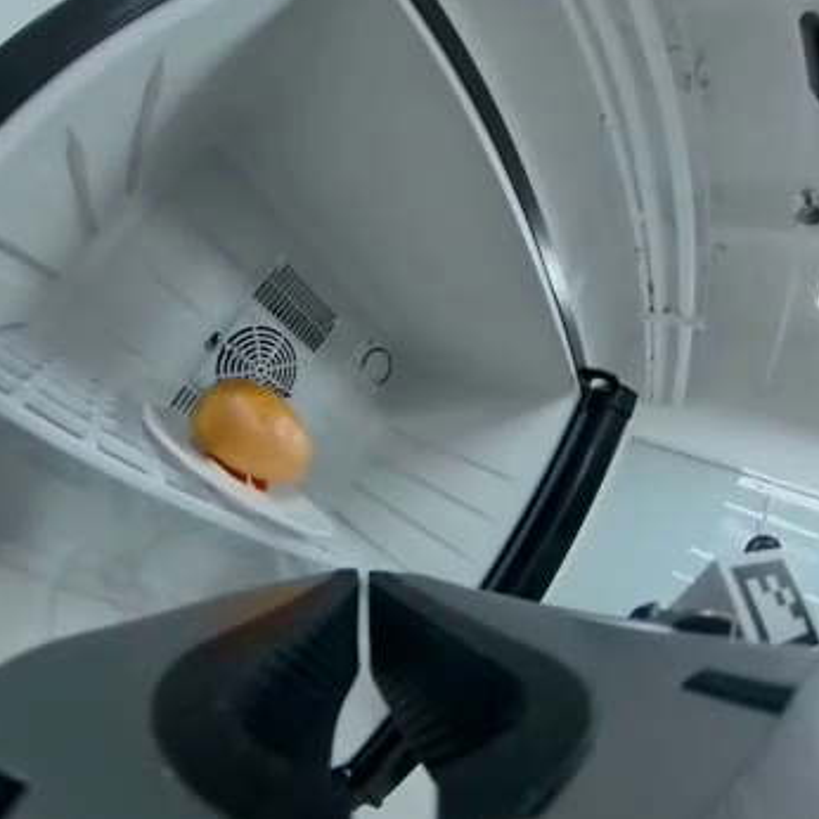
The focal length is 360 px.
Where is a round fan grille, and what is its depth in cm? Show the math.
Location: (256, 353)
Opposite edges: (222, 345), (297, 366)
Size in the image = sqrt((297 - 222)^2 + (366 - 345)^2) = 78 px
True size ≈ 7.6 cm
Depth = focal length * true size / size in the image = 360 * 7.6 / 78 = 35.1 cm
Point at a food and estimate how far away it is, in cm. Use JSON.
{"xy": [244, 424], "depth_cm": 21.8}
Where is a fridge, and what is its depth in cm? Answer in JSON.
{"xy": [240, 159], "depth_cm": 26.5}
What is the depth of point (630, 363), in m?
2.370
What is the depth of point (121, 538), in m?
0.279
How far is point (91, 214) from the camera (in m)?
0.161
